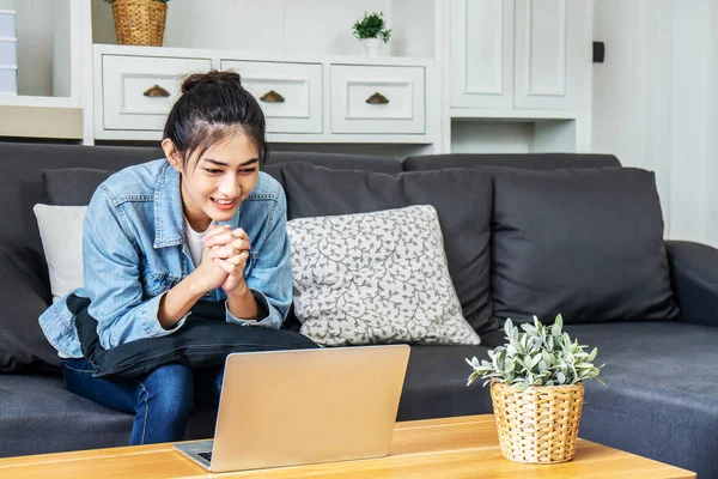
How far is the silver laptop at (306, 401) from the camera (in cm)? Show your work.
Endpoints: (173, 444), (392, 432)
Physical span ≈ 28.3 cm
Span in the image = √((392 − 173)² + (444 − 432)²) = 219 px
Focal length ≈ 990 px
Depth = focal length × physical span / span in the image = 990 × 28.3 / 219 = 127.9 cm
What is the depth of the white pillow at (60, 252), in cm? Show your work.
Endpoints: (59, 205), (55, 301)
Physical span ≈ 20.0 cm
Span in the image = √((59 − 55)² + (301 − 205)²) = 96 px
Depth = focal length × physical span / span in the image = 990 × 20.0 / 96 = 206.2 cm
